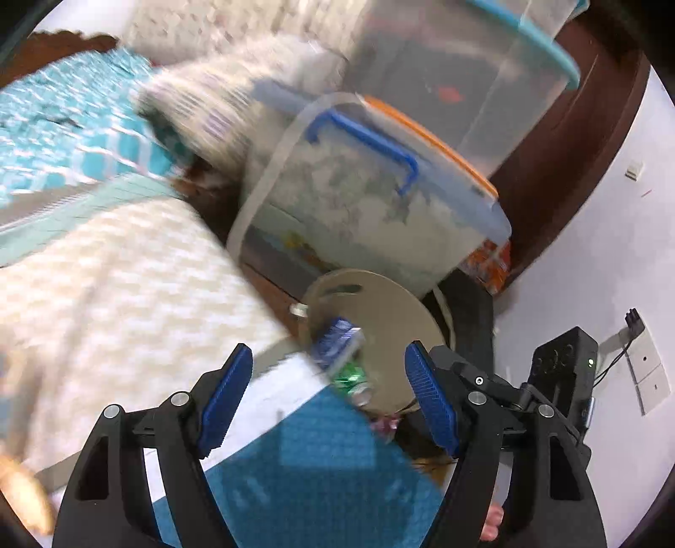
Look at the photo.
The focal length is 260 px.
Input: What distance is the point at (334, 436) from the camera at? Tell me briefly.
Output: Estimated at 19.7 cm.
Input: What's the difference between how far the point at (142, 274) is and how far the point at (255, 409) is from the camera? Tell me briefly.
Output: About 3.7 cm further away.
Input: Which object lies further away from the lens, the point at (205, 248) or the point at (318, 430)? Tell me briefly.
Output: The point at (205, 248) is deeper.
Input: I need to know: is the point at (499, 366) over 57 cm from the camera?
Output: Yes.
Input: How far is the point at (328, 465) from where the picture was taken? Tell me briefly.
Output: It's 17.7 cm away.
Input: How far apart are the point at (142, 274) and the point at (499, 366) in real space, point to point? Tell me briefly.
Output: ~106.4 cm
